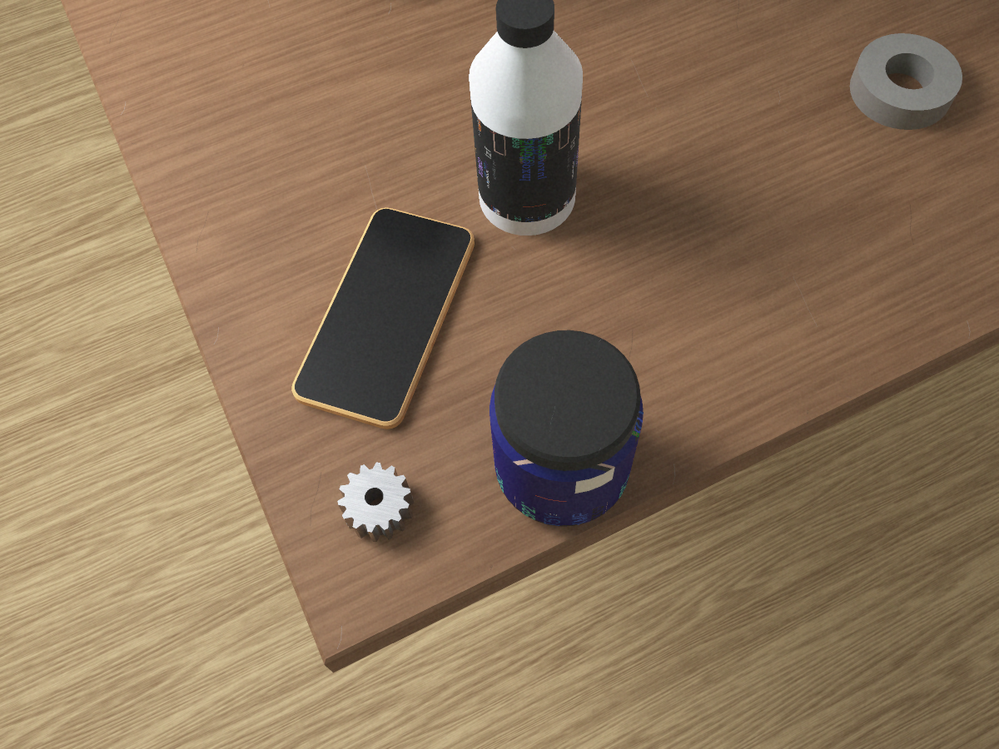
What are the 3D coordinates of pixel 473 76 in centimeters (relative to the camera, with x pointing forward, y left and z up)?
(53.4, 1.4, 16.4)

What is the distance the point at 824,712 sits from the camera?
45.83 inches

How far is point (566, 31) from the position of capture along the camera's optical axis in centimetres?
70.0

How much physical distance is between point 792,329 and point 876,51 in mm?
219

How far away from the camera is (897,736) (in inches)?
45.28

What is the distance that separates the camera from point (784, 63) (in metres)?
0.68

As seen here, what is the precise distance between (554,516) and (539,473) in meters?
0.06

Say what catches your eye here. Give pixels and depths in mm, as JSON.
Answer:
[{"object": "phone", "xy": [384, 318], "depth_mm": 590}, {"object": "bottle", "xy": [526, 120], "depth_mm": 524}]

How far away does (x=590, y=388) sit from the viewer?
0.47 m

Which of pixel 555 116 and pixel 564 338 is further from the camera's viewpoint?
pixel 555 116

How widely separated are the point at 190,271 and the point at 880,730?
38.37 inches

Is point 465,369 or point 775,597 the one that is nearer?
point 465,369

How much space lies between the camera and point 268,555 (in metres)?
1.27

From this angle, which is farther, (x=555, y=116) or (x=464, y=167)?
(x=464, y=167)

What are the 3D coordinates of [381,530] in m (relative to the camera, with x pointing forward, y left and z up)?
(0.531, 0.065, -0.086)

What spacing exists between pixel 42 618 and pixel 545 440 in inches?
40.81

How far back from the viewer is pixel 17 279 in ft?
4.84

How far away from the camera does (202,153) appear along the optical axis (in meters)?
0.66
